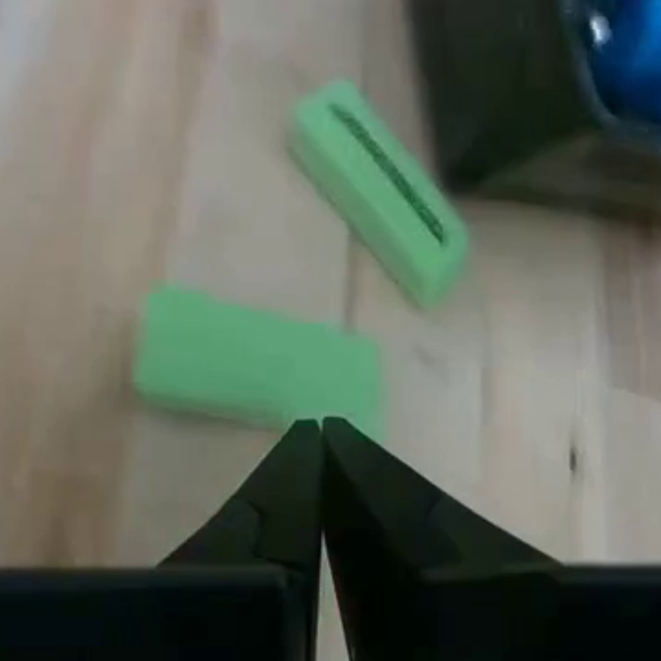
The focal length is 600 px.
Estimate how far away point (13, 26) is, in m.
0.124
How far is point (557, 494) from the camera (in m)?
0.160
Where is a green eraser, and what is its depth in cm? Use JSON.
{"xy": [369, 177], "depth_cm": 14.3}
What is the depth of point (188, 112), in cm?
13.8
